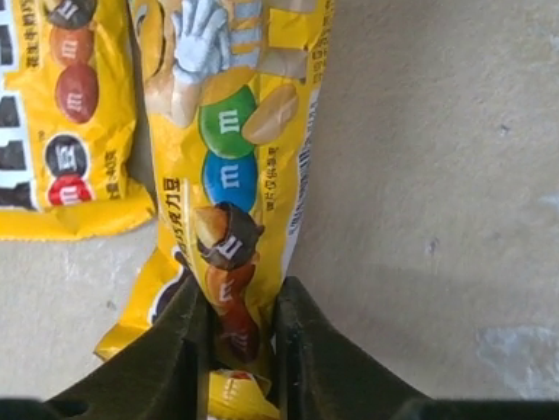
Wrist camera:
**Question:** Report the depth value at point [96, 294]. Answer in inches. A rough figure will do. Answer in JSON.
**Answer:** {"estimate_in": 7}

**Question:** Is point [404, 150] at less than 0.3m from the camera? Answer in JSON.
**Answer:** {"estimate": true}

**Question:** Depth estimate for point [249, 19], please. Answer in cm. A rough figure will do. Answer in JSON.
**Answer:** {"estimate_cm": 11}

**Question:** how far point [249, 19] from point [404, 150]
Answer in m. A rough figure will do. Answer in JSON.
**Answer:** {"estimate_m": 0.06}

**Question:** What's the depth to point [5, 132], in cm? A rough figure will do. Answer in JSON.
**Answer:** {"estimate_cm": 16}

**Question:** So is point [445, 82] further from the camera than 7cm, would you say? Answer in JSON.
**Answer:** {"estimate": true}

